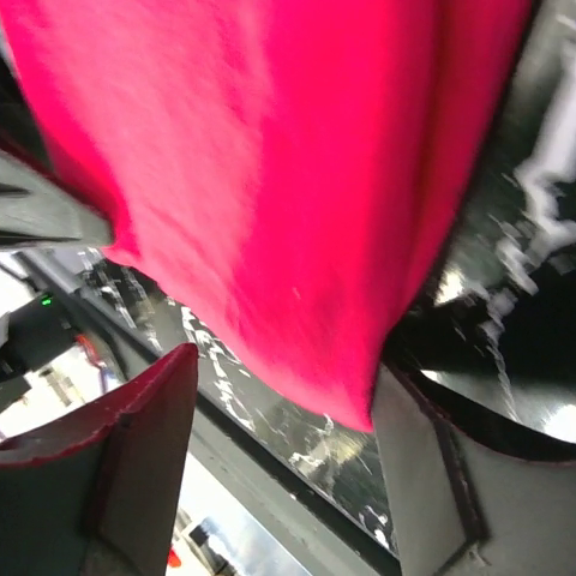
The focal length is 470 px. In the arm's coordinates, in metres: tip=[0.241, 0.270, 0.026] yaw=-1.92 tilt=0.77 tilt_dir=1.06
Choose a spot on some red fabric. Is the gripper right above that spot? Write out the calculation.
Red fabric: pixel (275, 150)
Where the gripper would land: (286, 349)
Error right in the image: about -0.005 m
Error up in the image: about 0.066 m
Image right, in the arm's axes = (cos(yaw), sin(yaw)) = (cos(-1.92), sin(-1.92)) = (-0.342, -0.940)
Image up, in the arm's axes = (-sin(yaw), cos(yaw)) = (0.940, -0.342)
Move = error right * image right + error up * image up = -0.005 * (-0.342, -0.940) + 0.066 * (0.940, -0.342) = (0.064, -0.018) m
New position = tip + move = (0.241, 0.270) + (0.064, -0.018) = (0.305, 0.252) m
Distance to move = sqrt(0.064^2 + (-0.018)^2) = 0.066 m
Lined up (within 0.02 m)? 0.066 >= 0.02, so no
